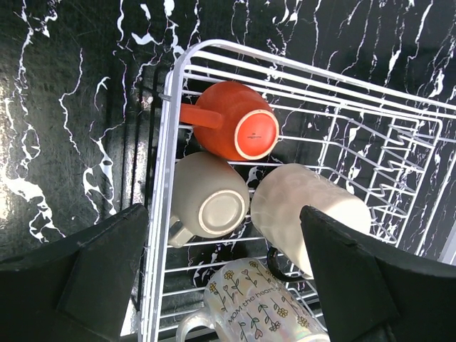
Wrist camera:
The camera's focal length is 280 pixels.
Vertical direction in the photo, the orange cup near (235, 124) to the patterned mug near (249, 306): down.
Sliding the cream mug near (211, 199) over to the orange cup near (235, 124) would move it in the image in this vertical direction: up.
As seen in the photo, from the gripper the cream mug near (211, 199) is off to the left.
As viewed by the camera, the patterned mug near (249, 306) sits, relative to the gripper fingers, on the right.
